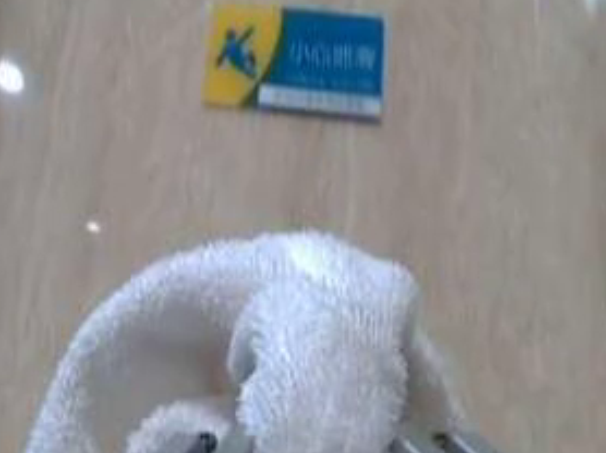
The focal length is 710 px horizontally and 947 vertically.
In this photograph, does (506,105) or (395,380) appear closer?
(395,380)

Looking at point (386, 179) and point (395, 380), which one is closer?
point (395, 380)

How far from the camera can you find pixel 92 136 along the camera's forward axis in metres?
0.471

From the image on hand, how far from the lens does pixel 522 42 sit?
19.63 inches

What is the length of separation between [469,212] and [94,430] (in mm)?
309

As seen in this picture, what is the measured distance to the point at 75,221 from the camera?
1.485 ft

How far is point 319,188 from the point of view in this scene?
18.24 inches

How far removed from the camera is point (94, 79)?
0.484 metres

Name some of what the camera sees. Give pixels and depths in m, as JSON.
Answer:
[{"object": "cloth", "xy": [282, 349], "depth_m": 0.182}]

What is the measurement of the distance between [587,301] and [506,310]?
2.02 inches

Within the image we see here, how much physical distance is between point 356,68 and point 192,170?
0.125 metres

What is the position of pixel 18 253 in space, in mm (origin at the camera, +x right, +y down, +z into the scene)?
(-182, 13, 445)

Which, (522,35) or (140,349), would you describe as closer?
(140,349)

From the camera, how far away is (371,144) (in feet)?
1.552

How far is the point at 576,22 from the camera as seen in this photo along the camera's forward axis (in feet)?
1.655

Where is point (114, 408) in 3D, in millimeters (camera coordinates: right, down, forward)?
(-56, 41, 210)

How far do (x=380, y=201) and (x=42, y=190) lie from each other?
0.222m

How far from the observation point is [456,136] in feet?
1.565
